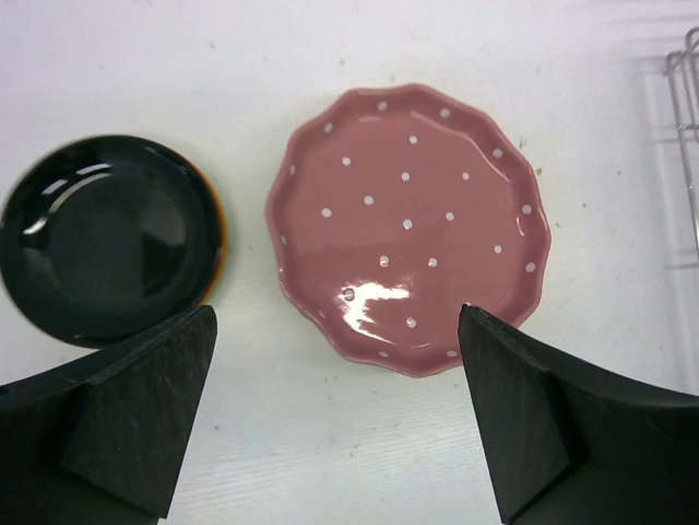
Operator: To protect a centred gripper from the black plate at (113, 234), on which side should a bumper pad go, right or left?
Robot: left
Operator: Which side of the photo is the black plate at (113, 234) not on, right or left?
Robot: right
